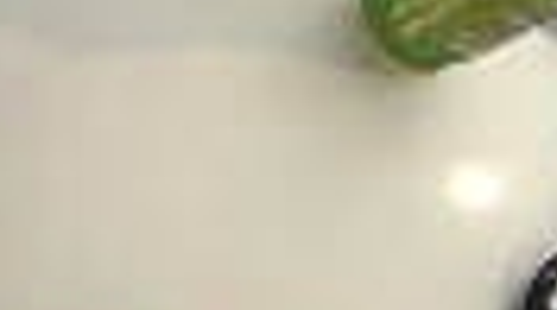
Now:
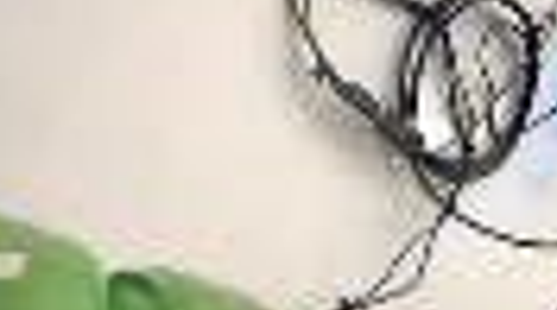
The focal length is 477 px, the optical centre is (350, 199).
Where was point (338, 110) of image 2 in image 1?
out of view
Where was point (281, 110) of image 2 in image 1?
out of view
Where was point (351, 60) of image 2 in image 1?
out of view
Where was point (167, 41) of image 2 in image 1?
out of view
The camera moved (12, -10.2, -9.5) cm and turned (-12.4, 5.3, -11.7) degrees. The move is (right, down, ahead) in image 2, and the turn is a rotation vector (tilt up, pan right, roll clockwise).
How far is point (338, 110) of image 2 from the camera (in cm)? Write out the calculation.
Match in image 1: out of view, so can't triangulate
Depth by eye ~ 34.3 cm
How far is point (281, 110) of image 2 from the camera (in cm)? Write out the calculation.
Match in image 1: out of view, so can't triangulate
Depth by eye ~ 32.0 cm
